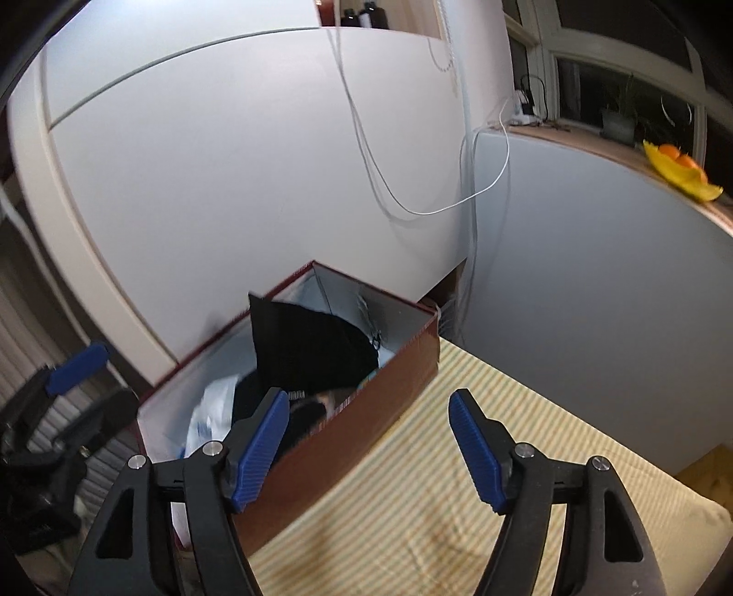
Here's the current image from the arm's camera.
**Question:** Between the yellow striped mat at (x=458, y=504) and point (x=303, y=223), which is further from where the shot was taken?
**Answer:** Point (x=303, y=223).

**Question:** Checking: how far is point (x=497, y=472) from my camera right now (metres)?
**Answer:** Around 0.065 metres.

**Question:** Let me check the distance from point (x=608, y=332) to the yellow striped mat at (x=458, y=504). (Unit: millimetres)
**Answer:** Estimated: 536 millimetres.

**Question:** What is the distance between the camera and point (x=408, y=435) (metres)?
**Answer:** 0.276 metres from the camera.

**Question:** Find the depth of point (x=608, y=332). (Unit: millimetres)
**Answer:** That's 463 millimetres.

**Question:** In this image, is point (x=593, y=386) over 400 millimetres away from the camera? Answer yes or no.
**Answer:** Yes.

